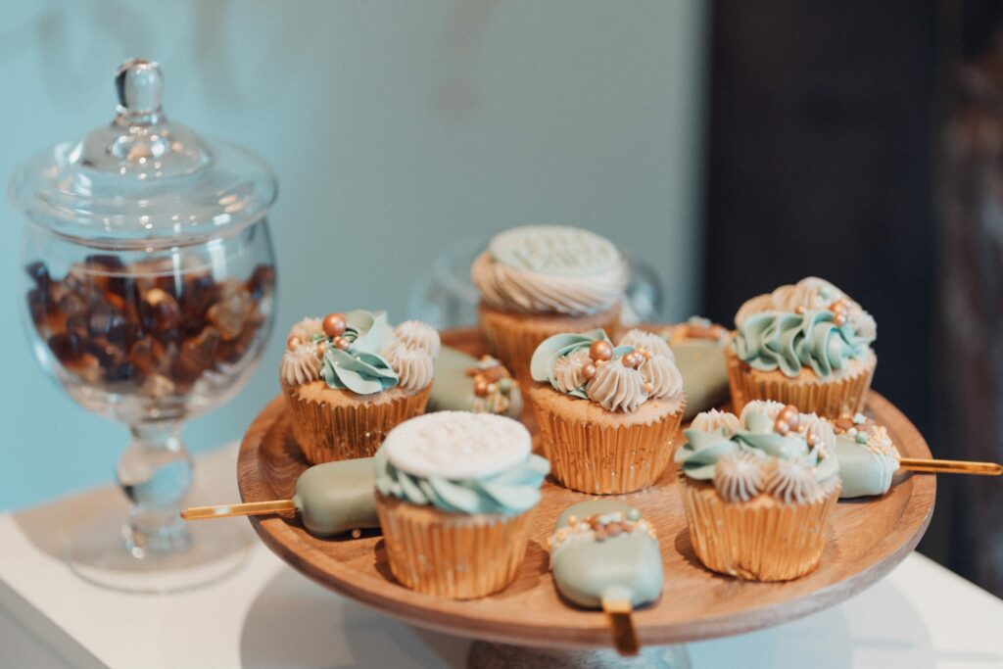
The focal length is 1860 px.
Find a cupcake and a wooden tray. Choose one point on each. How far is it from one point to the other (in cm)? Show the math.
Cupcake: pixel (457, 501), depth ≈ 74.2 cm
Wooden tray: pixel (534, 585), depth ≈ 77.3 cm
Gap in the image plane ≈ 4.9 cm
Depth gap = 77.3 - 74.2 = 3.1 cm
Total distance = √(gap in the image plane² + depth gap²) = √(4.9² + 3.1²) = 5.8 cm
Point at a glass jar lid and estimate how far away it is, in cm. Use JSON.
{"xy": [143, 178], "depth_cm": 92.1}
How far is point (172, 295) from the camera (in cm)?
91.6
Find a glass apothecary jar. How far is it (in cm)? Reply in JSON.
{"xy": [149, 308], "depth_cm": 91.2}
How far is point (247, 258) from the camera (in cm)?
95.1
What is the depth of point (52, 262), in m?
0.92
